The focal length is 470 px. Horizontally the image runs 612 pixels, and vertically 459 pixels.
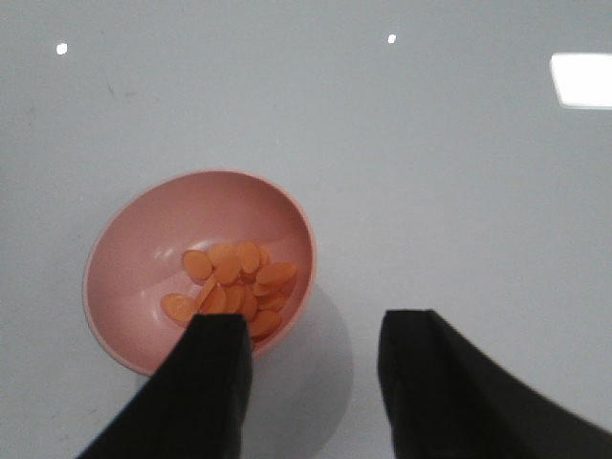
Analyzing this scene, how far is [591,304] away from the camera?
30.1 cm

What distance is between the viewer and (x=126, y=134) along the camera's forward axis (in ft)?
1.332

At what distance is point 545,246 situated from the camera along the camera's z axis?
32.5 centimetres

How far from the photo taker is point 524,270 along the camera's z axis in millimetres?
316

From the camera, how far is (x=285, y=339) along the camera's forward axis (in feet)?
0.985

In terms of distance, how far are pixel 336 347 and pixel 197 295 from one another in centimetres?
9.5

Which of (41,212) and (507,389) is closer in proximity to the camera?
(507,389)

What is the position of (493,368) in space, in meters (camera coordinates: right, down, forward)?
(0.035, 0.027, 0.087)

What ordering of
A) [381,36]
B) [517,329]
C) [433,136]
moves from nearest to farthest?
[517,329]
[433,136]
[381,36]

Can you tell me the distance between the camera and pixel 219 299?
300mm

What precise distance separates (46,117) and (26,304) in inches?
7.21

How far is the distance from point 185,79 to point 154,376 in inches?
15.64

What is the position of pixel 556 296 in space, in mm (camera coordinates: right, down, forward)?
(163, 50, 305)

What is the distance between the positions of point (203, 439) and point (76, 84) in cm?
45.4

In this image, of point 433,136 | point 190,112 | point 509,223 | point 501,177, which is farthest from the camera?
point 190,112

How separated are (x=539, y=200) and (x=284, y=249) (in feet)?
0.625

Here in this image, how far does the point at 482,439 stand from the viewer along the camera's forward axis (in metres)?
0.075

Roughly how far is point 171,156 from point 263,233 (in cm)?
12.2

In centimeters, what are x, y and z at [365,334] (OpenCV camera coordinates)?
(4.0, 7.3, 29.9)

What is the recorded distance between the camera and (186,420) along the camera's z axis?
74 millimetres

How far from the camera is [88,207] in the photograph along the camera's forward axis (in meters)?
0.368

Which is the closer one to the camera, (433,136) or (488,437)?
(488,437)

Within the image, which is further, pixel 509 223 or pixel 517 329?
pixel 509 223
